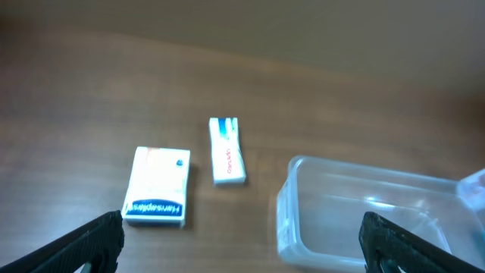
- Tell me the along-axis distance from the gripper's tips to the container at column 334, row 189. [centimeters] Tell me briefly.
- 25.8 cm more.
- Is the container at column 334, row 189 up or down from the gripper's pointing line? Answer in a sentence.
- The gripper should go down.
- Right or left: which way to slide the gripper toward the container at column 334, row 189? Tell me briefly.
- Confirmed: right.
